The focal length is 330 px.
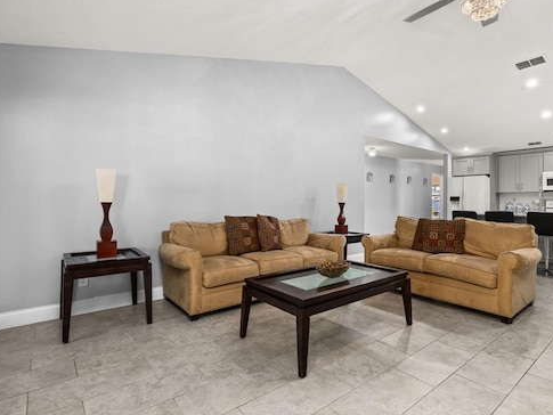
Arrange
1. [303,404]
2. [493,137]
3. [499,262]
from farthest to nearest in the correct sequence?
[493,137] > [499,262] > [303,404]

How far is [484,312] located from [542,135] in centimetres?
479

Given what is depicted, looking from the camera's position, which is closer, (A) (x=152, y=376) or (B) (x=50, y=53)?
(A) (x=152, y=376)

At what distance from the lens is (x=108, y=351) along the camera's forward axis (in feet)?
8.27

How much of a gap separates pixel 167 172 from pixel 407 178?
705 centimetres

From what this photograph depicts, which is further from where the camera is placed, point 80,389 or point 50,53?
point 50,53

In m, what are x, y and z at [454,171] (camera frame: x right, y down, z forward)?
(4.55, -0.92, 7.89)

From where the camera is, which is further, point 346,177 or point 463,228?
point 346,177

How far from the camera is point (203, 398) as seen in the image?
187 centimetres

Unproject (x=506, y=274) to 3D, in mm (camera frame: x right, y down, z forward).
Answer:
(1998, 577, 2649)

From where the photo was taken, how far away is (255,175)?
4359mm

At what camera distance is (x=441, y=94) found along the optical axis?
511cm

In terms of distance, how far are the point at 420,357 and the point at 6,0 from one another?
12.6 feet

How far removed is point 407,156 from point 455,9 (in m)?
4.81

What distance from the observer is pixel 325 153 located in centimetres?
500

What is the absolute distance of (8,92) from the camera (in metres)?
3.08

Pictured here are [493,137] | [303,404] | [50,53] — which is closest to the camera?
[303,404]

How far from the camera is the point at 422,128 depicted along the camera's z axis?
21.5 ft

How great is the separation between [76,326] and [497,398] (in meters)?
3.20

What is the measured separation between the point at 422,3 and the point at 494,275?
273 centimetres

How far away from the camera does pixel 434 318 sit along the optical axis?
286 centimetres

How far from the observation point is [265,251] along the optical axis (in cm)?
382

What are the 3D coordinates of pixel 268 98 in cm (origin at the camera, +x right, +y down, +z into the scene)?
(-8, -147, 443)
